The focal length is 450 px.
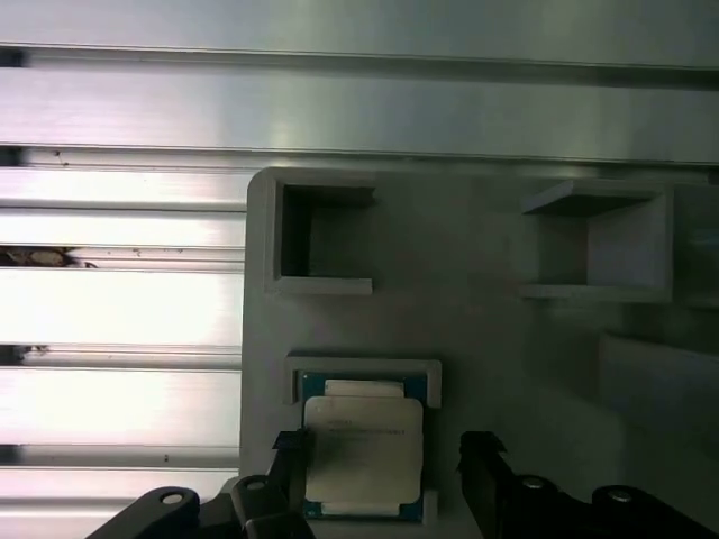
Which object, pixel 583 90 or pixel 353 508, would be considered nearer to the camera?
pixel 353 508

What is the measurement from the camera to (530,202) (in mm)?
166

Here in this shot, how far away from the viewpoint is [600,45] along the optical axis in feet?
0.596

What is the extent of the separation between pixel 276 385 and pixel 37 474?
0.346 feet

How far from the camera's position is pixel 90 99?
17.6cm

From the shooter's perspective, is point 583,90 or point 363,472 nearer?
point 363,472

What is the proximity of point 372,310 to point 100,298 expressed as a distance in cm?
10.9

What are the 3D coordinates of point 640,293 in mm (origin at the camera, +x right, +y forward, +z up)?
(88, 137, -6)

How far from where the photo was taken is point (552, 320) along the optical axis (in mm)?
175

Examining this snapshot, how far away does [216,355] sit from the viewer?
0.178 meters

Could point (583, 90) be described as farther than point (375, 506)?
Yes

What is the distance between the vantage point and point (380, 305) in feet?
0.566

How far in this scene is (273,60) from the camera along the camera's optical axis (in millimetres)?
178

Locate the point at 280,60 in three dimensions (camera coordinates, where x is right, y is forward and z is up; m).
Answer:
(-0.032, 0.178, 0.087)

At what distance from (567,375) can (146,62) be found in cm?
21.0

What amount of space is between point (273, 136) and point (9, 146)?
10.6cm

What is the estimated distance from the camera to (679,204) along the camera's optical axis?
0.176m

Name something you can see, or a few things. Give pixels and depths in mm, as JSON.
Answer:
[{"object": "slatted table", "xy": [114, 304], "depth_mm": 177}, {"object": "small square silver-topped cpu", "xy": [362, 446], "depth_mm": 158}]
